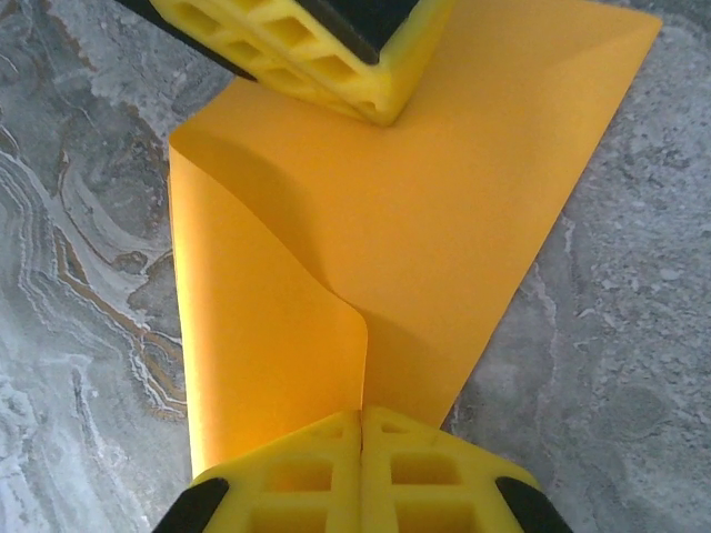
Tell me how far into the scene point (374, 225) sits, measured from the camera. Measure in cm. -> 11
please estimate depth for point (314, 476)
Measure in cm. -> 7
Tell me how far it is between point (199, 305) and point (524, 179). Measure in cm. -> 9
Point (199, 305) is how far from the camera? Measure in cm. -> 11
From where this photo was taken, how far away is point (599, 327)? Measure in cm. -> 10
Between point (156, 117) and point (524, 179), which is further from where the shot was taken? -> point (156, 117)
